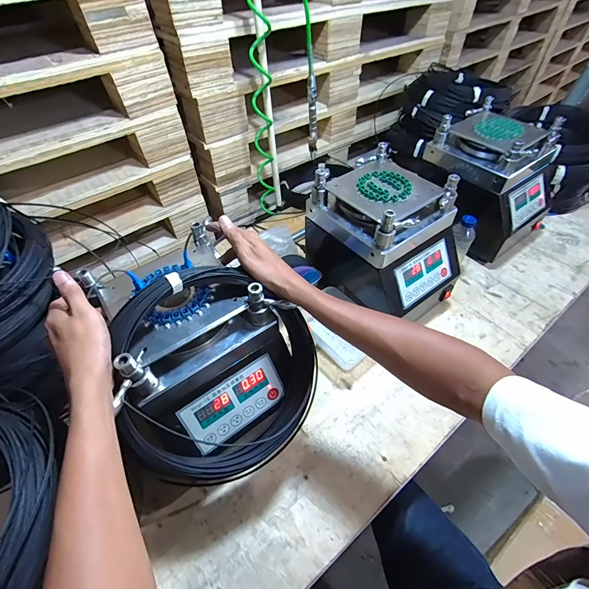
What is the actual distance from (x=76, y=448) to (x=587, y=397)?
1.571 metres

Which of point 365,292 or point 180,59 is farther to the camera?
point 180,59

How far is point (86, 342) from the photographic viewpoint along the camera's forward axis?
0.342 metres

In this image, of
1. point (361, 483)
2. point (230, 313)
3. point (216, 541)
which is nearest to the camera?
point (230, 313)

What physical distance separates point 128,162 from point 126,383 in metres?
0.723

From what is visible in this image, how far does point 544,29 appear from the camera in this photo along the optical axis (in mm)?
1882

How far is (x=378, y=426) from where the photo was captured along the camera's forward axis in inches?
23.41

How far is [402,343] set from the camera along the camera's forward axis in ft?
1.182

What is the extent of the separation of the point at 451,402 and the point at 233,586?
0.410 metres

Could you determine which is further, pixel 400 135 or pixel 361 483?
pixel 400 135

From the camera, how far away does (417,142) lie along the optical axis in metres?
1.126

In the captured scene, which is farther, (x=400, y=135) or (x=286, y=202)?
(x=400, y=135)

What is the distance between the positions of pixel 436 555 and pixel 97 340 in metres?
0.629

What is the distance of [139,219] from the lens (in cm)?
90.6

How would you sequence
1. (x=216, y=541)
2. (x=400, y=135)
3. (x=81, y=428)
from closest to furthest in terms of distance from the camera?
(x=81, y=428), (x=216, y=541), (x=400, y=135)

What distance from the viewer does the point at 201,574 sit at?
460 mm

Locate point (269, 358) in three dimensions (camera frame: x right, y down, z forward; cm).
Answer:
(-3.9, 10.0, 49.1)

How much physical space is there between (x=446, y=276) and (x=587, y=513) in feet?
1.676

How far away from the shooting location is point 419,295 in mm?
645

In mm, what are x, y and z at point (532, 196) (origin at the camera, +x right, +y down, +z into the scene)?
(612, -251, 812)

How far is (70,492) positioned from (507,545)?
74.1 centimetres

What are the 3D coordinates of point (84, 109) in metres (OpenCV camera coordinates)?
(-0.591, -0.522, 0.896)

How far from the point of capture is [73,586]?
21.7cm
